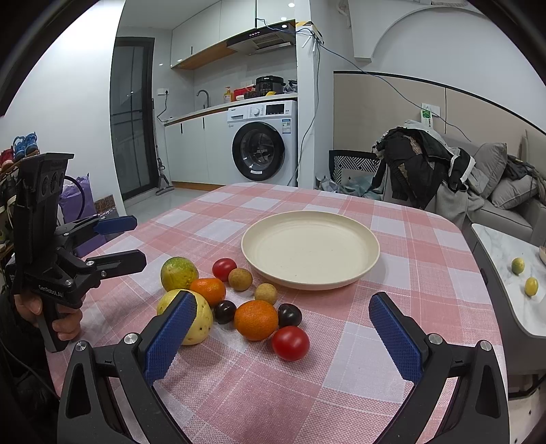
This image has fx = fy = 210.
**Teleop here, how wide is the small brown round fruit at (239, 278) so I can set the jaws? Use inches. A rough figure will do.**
1 inch or so.

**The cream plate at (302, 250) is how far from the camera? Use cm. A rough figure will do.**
About 32 centimeters.

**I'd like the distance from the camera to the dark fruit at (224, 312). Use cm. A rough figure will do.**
Roughly 20 centimeters.

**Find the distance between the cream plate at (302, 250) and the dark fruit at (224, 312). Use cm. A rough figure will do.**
Close to 16 centimeters.

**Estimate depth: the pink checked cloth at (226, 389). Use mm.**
It's roughly 136 millimeters from the lens.

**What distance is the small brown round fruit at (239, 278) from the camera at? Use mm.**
The depth is 239 millimeters.

